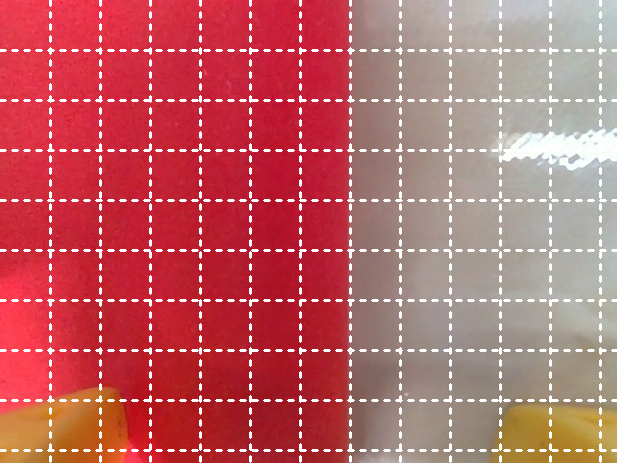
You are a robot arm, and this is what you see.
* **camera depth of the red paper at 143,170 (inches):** 2.8
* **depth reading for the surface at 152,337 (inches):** 3.1
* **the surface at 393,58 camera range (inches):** 2.6
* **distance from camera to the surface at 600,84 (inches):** 2.5
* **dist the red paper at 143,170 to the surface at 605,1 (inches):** 2.6
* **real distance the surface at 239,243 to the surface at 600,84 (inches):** 2.1
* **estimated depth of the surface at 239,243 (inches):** 2.8
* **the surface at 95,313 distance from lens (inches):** 3.2
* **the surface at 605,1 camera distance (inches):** 2.4
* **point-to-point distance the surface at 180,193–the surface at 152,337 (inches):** 1.0
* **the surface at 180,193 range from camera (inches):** 2.8
